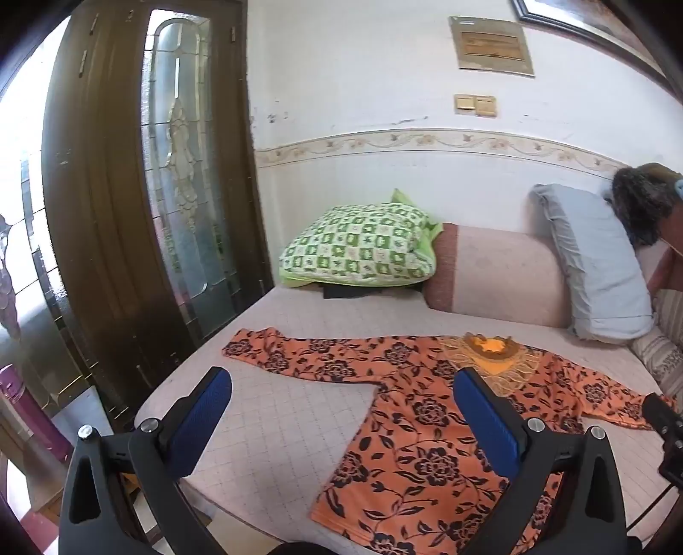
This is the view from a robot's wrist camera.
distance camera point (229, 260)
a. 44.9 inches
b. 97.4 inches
a. 44.9 inches
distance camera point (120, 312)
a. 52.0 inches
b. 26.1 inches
b. 26.1 inches
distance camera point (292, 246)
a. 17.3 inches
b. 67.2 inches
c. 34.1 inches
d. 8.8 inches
c. 34.1 inches
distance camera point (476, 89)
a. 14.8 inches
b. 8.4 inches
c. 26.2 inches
c. 26.2 inches
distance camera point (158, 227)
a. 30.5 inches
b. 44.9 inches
a. 30.5 inches
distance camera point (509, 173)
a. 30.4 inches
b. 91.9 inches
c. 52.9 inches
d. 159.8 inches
a. 30.4 inches
